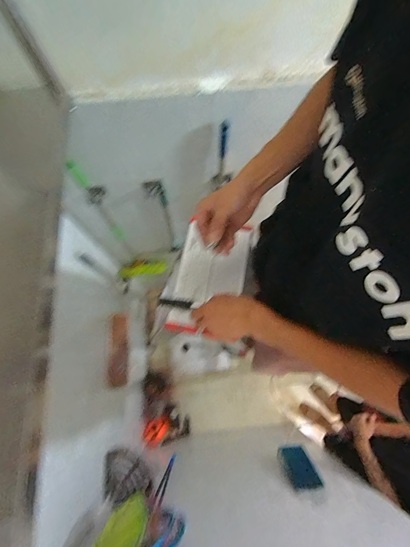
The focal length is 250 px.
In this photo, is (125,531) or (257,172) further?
(125,531)

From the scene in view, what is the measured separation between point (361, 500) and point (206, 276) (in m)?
0.992

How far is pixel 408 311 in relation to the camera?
247 millimetres

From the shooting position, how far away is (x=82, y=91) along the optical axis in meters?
0.574

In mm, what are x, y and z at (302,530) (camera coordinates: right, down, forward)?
(326, 856, 828)

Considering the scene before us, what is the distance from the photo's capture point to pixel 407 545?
0.682 meters

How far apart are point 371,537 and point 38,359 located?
1.445 m

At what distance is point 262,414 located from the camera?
1.788m

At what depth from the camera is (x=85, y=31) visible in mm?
467

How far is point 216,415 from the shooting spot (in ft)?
5.942

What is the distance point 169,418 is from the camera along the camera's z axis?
176.5cm

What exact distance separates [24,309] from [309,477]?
145.0 centimetres

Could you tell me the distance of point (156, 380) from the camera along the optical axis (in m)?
1.872

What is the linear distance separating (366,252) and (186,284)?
0.389 m

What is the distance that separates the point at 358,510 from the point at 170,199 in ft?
4.191

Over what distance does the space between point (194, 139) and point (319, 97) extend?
0.412m

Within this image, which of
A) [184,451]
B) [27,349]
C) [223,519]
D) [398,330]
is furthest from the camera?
[184,451]

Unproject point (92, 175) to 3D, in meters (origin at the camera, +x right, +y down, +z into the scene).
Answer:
(-0.359, -0.311, 0.790)

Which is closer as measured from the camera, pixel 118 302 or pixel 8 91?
pixel 8 91

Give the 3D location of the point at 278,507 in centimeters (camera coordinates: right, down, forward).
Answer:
(27.5, 87.6, 93.2)

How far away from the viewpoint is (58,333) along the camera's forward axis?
1.286 meters

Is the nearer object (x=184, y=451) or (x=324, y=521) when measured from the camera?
(x=324, y=521)

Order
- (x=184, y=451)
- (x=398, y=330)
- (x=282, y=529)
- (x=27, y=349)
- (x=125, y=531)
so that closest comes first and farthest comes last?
(x=398, y=330) < (x=125, y=531) < (x=282, y=529) < (x=27, y=349) < (x=184, y=451)
